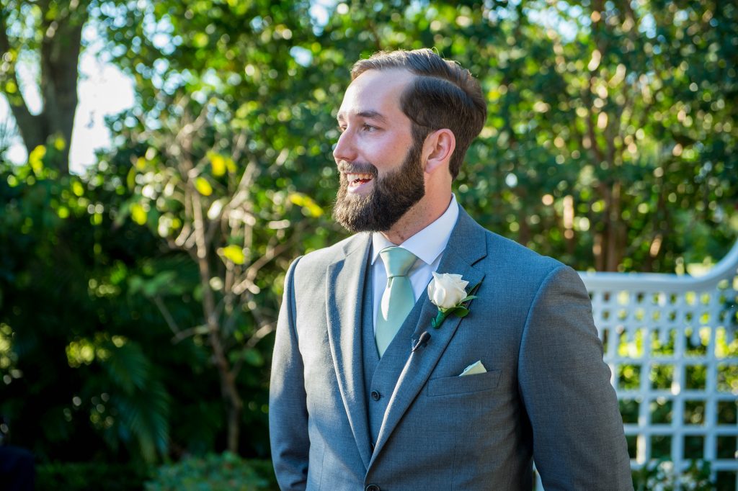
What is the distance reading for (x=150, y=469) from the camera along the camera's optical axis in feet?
16.8

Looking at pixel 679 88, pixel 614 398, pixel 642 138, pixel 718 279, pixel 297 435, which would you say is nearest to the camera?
pixel 614 398

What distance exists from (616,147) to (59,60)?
5101mm

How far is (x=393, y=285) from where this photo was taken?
1.70 meters

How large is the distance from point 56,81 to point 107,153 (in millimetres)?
1436

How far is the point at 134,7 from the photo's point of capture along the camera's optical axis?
5324 mm

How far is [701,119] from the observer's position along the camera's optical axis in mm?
6031

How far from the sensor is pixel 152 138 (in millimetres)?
5453

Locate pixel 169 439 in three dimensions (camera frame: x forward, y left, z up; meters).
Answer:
(5.56, 1.51, -1.46)

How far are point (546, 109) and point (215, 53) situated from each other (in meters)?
2.64

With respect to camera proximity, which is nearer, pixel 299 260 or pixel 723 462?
pixel 299 260

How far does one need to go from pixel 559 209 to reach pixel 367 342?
5.23m

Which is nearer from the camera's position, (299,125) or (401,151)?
(401,151)

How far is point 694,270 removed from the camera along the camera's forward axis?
29.0 ft

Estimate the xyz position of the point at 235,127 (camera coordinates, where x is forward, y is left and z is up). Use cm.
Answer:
(548, 99, 87)

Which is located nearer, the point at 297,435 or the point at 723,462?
the point at 297,435

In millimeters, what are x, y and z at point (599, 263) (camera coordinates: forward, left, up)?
(6465, -2021, -161)

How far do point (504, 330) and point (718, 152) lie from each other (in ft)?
13.7

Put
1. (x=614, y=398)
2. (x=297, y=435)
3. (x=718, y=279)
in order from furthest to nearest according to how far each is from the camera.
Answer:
(x=718, y=279) → (x=297, y=435) → (x=614, y=398)

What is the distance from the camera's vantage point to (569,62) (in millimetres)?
5891

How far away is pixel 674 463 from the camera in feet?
14.8

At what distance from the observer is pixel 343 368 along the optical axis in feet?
5.48

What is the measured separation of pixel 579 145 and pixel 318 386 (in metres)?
5.10
